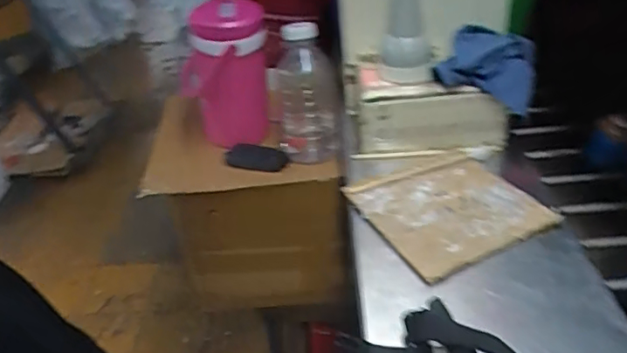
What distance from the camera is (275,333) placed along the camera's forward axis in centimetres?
141.5

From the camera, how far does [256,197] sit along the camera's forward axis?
2.911ft

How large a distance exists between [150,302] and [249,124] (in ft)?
2.456

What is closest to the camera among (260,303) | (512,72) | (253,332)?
(512,72)

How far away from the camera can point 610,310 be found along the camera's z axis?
1.619 feet

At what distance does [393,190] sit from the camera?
66.6cm

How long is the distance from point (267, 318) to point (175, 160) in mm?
660

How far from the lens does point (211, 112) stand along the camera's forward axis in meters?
1.273

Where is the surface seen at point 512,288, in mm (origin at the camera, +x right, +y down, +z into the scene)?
(192, 108, 524)

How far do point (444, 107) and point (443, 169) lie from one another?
7.9cm

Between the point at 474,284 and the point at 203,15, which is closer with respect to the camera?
the point at 474,284

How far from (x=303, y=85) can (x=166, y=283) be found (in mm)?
979

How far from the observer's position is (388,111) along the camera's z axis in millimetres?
706

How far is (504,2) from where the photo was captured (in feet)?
2.873

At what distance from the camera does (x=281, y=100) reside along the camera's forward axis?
921 millimetres

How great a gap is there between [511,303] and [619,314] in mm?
96

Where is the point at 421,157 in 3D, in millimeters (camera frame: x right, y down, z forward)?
(144, -25, 724)

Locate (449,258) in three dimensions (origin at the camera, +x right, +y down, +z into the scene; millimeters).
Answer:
(141, 85, 564)

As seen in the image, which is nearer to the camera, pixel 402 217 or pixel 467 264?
pixel 467 264

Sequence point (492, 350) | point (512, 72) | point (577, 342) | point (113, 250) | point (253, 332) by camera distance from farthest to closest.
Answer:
point (113, 250), point (253, 332), point (512, 72), point (577, 342), point (492, 350)

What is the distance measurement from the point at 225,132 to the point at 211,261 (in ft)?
1.362

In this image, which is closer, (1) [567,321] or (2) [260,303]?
(1) [567,321]

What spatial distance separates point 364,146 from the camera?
740 mm
